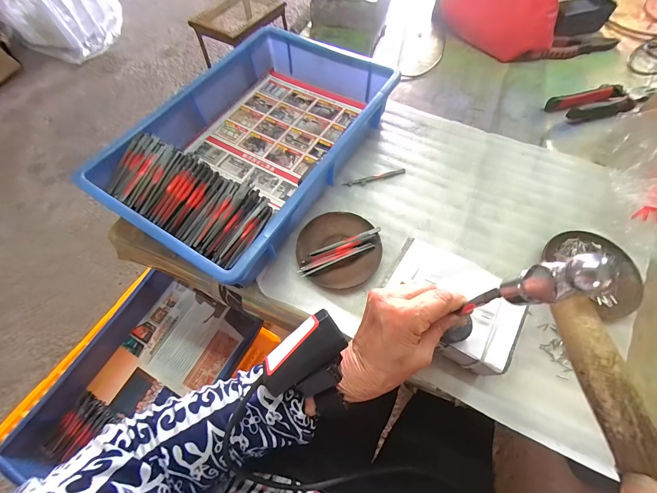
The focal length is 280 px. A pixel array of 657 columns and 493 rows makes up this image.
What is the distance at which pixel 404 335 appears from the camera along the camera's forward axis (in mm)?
215

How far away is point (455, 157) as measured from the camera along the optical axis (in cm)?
47.1

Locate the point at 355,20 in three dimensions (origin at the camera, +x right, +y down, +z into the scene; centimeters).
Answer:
(6.0, -50.8, 64.1)

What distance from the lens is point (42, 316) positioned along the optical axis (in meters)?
0.91

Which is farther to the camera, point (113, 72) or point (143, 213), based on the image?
point (113, 72)

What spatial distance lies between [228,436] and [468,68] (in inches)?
28.60

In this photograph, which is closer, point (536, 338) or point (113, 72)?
point (536, 338)

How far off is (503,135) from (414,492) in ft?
1.82

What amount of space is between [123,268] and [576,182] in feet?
4.12

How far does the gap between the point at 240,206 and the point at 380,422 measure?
14.77 inches

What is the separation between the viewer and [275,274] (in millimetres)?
384

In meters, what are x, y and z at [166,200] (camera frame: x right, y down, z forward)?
(-0.220, -0.062, 0.385)

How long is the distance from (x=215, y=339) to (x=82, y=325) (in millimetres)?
620

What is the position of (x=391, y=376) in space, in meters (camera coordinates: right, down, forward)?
(0.050, 0.102, 0.223)

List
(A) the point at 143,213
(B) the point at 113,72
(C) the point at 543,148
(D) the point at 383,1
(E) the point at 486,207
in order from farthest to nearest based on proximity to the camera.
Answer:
(B) the point at 113,72 → (D) the point at 383,1 → (C) the point at 543,148 → (E) the point at 486,207 → (A) the point at 143,213

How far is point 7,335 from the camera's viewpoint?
2.939 feet

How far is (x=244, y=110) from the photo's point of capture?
21.02 inches

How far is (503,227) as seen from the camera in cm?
41.0

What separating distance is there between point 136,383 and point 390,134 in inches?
28.33

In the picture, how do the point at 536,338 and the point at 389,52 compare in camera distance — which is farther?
the point at 389,52

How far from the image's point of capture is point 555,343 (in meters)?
0.34

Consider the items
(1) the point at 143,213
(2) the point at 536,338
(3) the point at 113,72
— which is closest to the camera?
(2) the point at 536,338

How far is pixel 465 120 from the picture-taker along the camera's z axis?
0.51 metres
